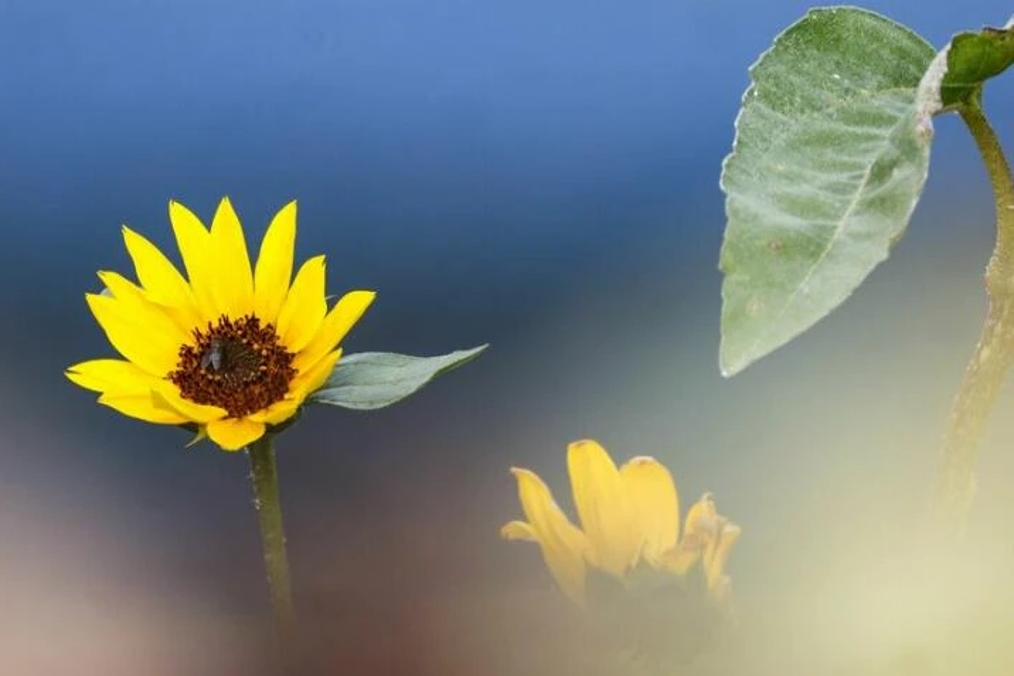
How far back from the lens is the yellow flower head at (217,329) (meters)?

roughly 0.495 m

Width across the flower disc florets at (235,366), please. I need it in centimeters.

roughly 3.0 cm

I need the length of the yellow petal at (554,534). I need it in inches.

roughly 1.3 in

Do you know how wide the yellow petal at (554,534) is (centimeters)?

roughly 0.9 cm

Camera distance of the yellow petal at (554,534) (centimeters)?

roughly 44.9 cm

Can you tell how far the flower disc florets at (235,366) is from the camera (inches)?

roughly 19.0 in

